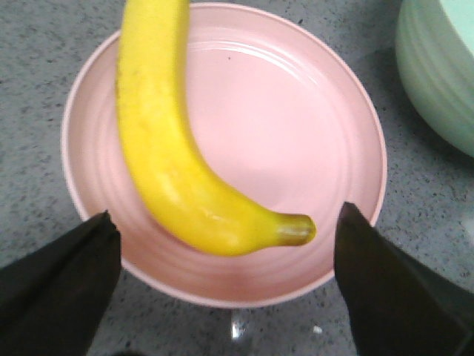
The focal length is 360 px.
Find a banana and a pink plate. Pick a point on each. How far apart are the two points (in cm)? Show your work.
Banana: pixel (167, 142), depth ≈ 18.3 cm
Pink plate: pixel (311, 148), depth ≈ 24.9 cm
Offset across the image ≈ 8.6 cm
Depth offset = 24.9 - 18.3 = 6.6 cm
Distance = √(offset across the image² + depth offset²) = √(8.6² + 6.6²) = 10.8 cm
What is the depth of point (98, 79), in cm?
21.4
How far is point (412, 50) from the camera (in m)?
0.232
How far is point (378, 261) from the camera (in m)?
0.091
